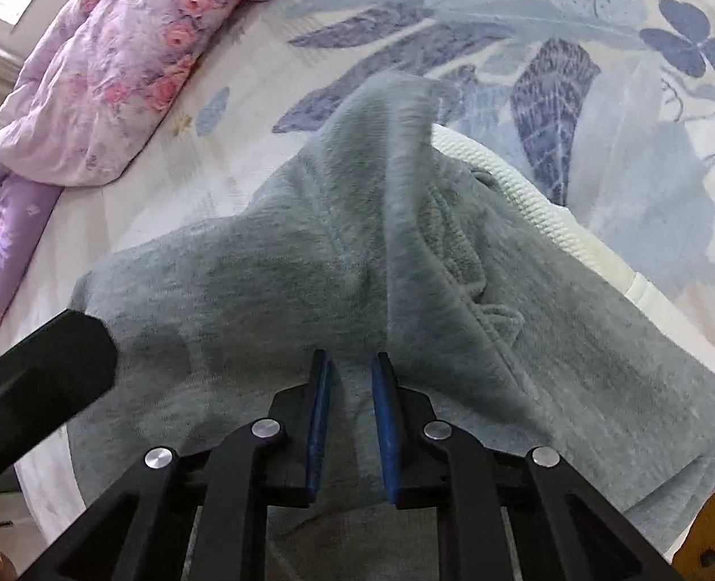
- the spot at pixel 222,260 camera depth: 11.6 cm
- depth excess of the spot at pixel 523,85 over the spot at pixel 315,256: 11.3 cm
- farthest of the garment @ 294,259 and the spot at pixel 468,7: the spot at pixel 468,7
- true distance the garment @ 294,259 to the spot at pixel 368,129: 5.3 cm
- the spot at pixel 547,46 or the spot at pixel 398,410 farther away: the spot at pixel 547,46
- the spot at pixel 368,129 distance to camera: 11.4 cm
